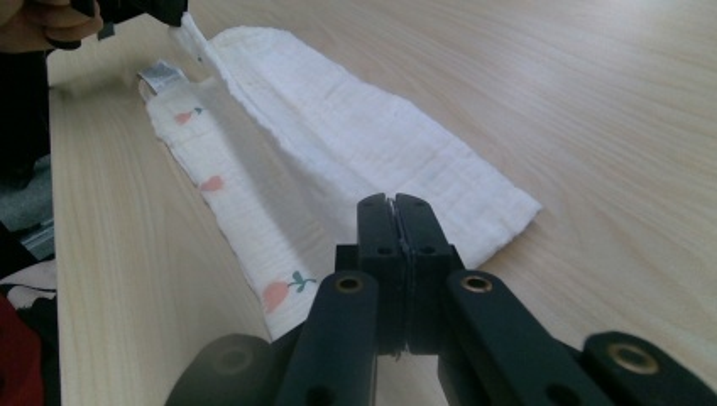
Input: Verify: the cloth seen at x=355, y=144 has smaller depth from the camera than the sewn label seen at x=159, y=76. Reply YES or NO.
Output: YES
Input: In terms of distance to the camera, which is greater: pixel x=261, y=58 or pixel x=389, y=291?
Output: pixel x=261, y=58
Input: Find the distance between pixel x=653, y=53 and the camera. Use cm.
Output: 25.1 centimetres
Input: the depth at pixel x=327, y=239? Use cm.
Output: 19.6 centimetres
